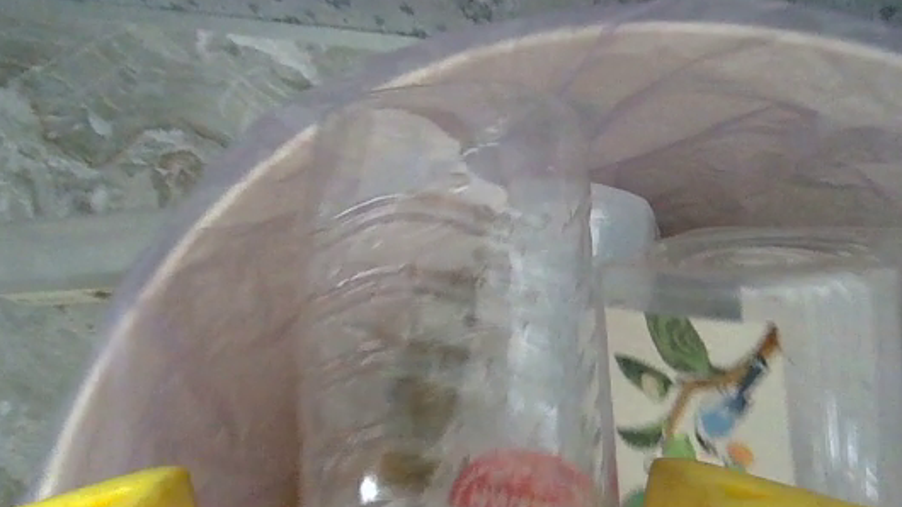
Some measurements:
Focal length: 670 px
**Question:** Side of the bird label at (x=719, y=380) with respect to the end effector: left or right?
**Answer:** right

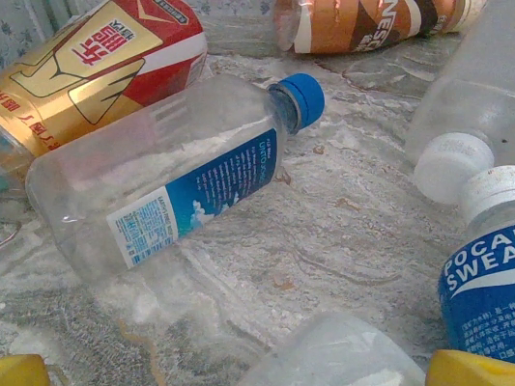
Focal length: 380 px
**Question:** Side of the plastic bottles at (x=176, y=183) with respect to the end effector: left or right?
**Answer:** left

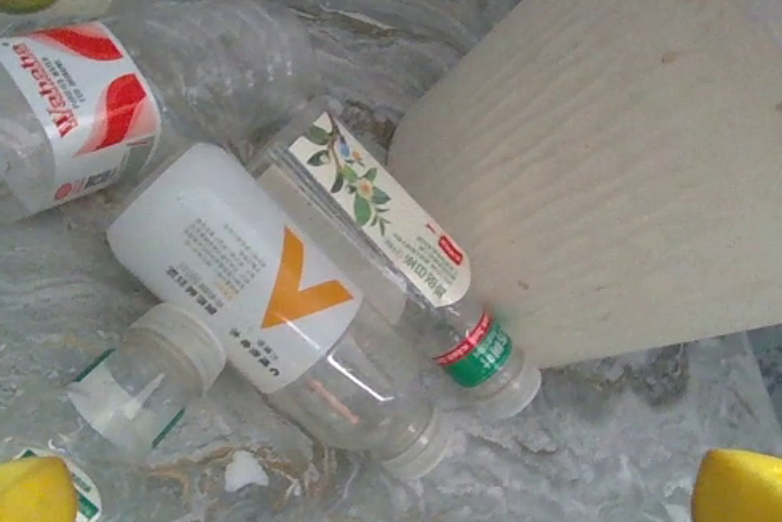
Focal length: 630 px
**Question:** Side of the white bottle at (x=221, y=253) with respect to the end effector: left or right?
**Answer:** left

